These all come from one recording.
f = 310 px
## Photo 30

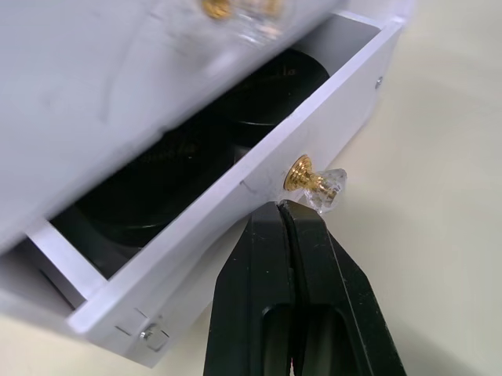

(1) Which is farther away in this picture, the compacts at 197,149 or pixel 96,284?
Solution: The compacts at 197,149.
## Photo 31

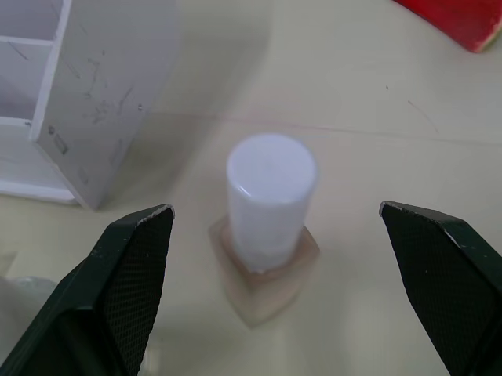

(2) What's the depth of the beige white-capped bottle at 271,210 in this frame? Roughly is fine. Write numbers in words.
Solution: Four inches.
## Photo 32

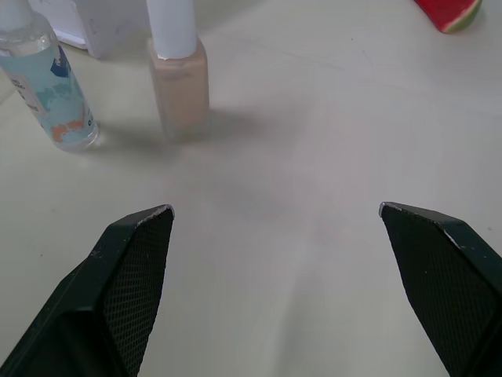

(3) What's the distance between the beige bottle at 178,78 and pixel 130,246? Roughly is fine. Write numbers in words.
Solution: Six inches.
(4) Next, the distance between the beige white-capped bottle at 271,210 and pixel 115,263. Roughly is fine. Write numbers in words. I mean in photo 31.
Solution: Two inches.
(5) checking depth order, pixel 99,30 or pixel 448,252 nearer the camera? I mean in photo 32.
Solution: Pixel 448,252.
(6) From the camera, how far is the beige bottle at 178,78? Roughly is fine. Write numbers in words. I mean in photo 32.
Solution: Eight inches.
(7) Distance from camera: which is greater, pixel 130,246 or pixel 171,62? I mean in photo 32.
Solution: Pixel 171,62.
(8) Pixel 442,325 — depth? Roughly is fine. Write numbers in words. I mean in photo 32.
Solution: Three inches.
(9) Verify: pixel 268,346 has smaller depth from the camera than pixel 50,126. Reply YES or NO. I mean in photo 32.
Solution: YES.
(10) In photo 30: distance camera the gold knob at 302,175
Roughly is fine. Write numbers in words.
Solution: Four inches.
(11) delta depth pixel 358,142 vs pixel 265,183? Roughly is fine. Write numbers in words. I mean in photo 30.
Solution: Three inches.
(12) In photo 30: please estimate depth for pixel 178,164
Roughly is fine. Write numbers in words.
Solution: Four inches.
